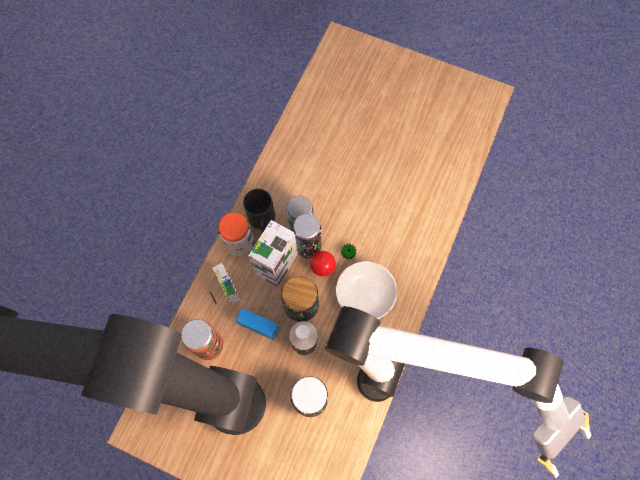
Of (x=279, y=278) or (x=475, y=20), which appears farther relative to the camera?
(x=475, y=20)

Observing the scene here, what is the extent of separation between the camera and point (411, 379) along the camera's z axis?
2.148 metres

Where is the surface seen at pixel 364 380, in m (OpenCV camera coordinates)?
(0.089, 0.283, 1.192)

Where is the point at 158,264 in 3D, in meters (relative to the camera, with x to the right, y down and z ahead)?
(-0.627, 0.095, 2.301)

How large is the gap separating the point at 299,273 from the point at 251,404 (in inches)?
13.23

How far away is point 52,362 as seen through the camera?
810 millimetres

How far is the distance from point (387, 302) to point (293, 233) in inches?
11.54

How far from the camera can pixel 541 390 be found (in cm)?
101.0

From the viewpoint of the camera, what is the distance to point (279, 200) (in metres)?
1.538

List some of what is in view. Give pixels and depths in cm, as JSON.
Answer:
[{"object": "mug", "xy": [259, 205], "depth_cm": 152.9}, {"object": "jar", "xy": [202, 339], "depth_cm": 127.0}]

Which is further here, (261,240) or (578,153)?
(578,153)

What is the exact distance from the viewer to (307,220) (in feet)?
4.446

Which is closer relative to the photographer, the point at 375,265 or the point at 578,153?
the point at 375,265

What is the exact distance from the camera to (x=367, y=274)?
1.461m

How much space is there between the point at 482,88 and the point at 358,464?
1.041 metres

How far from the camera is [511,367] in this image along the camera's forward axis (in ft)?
3.327

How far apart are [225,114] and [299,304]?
1422 millimetres

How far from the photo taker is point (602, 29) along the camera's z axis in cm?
264.2
